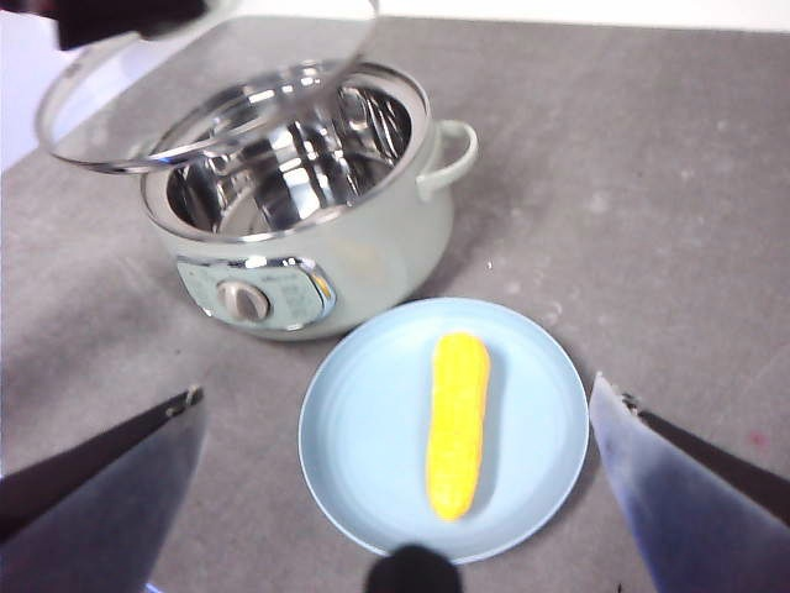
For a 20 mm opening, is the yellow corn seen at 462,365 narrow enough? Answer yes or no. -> No
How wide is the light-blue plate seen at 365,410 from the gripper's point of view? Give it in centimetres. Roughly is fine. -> Around 20 cm, I'd say.
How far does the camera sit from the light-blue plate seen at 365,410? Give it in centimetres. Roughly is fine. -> Close to 42 cm.
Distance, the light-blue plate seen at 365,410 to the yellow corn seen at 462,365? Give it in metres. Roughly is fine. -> I'd say 0.08 m.
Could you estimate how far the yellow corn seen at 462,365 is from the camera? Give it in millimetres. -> Approximately 388 mm.
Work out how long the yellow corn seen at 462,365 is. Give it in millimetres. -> Best guess, 127 mm.
